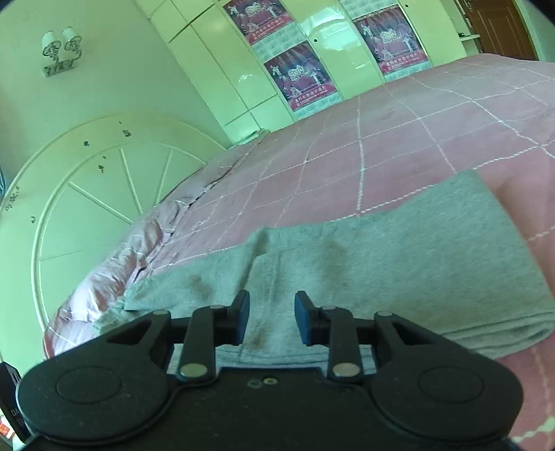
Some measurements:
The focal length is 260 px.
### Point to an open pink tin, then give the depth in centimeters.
This photo doesn't show any open pink tin.

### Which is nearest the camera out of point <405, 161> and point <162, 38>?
Point <405, 161> is the nearer one.

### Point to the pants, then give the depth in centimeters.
<381, 264>, 23.4 centimetres

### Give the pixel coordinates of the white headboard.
<86, 215>

